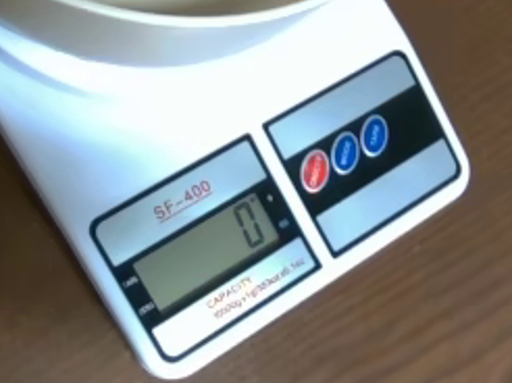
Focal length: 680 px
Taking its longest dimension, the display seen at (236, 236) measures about 5 cm.
